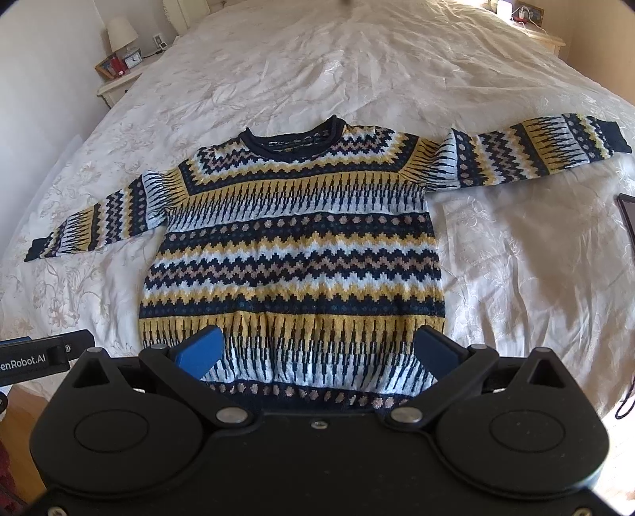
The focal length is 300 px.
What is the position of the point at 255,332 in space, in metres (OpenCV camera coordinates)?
(-0.074, 0.079, 0.319)

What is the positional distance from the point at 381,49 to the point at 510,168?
593mm

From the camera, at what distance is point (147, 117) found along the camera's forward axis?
0.647 meters

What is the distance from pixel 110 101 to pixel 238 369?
203.2 centimetres

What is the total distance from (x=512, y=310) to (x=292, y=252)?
280 millimetres

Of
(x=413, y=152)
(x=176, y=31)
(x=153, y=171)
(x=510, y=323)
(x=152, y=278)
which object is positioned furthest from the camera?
(x=176, y=31)

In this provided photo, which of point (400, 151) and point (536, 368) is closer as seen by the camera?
point (536, 368)

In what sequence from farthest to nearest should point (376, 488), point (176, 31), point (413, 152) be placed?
1. point (176, 31)
2. point (413, 152)
3. point (376, 488)

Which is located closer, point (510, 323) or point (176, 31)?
point (510, 323)

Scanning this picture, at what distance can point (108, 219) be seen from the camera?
1.504 feet

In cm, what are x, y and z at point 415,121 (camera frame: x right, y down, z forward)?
(16.8, -25.2, 46.7)

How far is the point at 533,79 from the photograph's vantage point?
422 millimetres

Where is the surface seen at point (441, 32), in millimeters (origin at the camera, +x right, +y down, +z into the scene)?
(421, -803, 736)

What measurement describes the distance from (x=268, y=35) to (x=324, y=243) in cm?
98.8

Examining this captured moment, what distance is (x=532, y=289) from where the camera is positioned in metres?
0.290

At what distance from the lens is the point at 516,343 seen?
0.278 meters

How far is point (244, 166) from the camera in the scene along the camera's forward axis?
46.9 cm

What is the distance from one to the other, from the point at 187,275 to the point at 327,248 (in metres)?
0.187

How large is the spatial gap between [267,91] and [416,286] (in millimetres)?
567

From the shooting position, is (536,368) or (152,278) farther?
(152,278)

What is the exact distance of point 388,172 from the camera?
1.365 ft

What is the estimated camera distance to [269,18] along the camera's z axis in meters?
0.975

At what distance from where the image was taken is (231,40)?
0.904m
